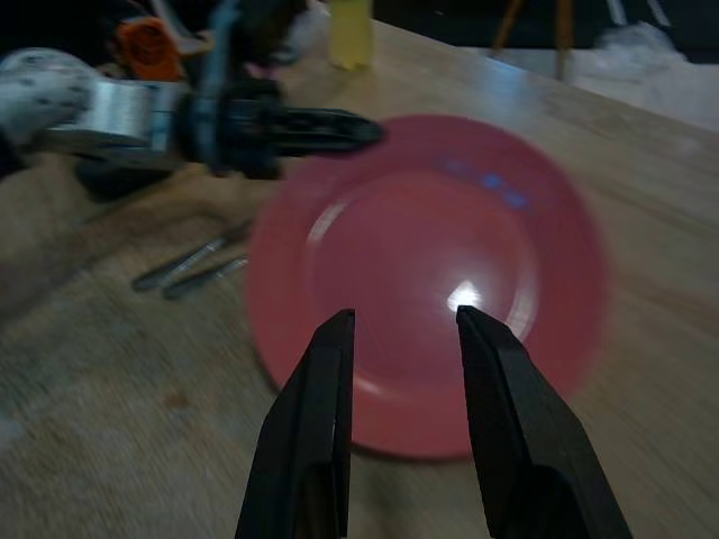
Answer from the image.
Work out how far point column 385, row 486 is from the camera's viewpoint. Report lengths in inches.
about 9.1 inches
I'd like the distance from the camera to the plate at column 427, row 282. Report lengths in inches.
about 11.5 inches
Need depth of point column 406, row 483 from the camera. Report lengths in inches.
about 9.1 inches
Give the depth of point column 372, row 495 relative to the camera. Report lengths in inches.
about 9.0 inches
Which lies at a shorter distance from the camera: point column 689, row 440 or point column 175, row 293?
point column 689, row 440
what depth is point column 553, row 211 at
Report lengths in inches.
about 11.6 inches
